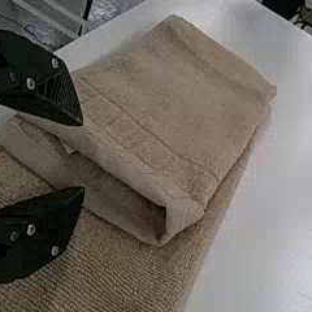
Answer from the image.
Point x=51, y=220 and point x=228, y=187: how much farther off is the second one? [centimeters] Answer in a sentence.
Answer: Measured from the camera, point x=228, y=187 sits behind point x=51, y=220 by 9.9 cm.
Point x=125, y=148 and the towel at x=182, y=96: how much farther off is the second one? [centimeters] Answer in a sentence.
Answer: Measured from the camera, the towel at x=182, y=96 sits behind point x=125, y=148 by 6.4 cm.
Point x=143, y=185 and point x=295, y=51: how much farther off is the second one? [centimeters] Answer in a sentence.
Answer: Measured from the camera, point x=295, y=51 sits behind point x=143, y=185 by 30.6 cm.
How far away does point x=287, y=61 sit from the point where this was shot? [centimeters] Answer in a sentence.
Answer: Point x=287, y=61 sits 47.6 cm from the camera.
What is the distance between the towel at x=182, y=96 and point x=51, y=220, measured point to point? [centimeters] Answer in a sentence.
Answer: Measured point to point, the towel at x=182, y=96 and point x=51, y=220 are 19.6 cm apart.
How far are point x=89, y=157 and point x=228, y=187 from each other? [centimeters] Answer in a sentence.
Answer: As the crow flies, point x=89, y=157 to point x=228, y=187 is 12.4 cm.
